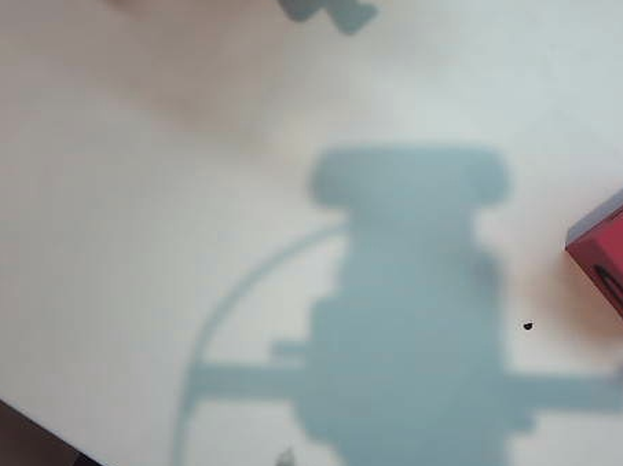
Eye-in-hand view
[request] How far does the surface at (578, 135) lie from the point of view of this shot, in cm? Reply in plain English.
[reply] Its depth is about 27.4 cm.
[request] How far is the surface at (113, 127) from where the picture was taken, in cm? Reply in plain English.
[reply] It's about 31.6 cm away.
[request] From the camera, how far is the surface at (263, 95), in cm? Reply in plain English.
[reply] About 30.4 cm.
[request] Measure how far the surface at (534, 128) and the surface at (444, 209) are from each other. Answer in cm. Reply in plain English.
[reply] Around 5.4 cm, point to point.
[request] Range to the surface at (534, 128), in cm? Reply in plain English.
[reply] It's about 27.8 cm away.
